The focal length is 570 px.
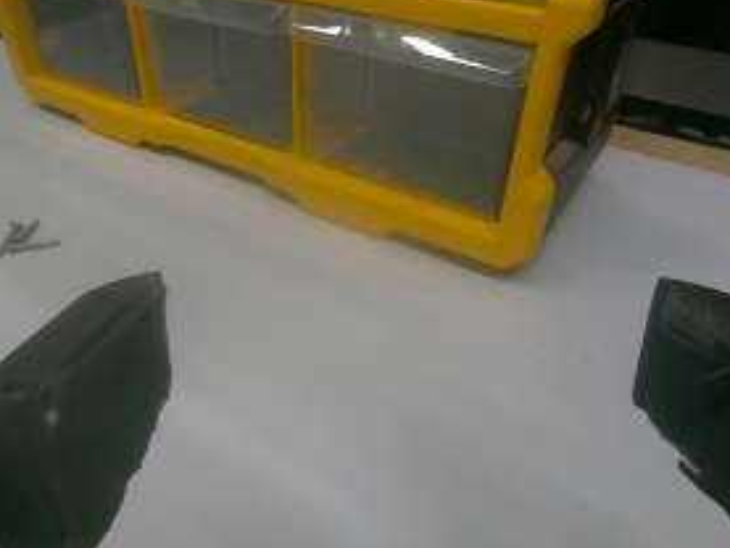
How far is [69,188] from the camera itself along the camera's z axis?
1.103 ft

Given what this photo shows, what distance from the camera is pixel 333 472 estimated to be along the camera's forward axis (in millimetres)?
194

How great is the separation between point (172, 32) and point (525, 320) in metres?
0.251

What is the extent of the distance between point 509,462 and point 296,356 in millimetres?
92

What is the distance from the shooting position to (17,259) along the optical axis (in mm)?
278

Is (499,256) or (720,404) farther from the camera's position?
(499,256)

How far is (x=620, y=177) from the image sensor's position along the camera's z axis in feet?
1.223

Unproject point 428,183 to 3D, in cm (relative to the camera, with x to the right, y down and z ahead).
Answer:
(3.1, -4.4, 28.2)

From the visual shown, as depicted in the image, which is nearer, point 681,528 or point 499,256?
point 681,528

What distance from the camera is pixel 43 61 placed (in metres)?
0.409

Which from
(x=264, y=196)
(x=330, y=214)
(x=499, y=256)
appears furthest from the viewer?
(x=264, y=196)

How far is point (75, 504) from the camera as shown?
0.064 metres

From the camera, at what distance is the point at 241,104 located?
326 millimetres

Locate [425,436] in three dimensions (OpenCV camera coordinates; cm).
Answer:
(2.2, 5.9, 20.9)

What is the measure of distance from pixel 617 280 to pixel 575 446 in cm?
11.0

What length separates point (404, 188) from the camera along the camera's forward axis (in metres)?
0.292

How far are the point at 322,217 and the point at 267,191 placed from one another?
0.156 feet
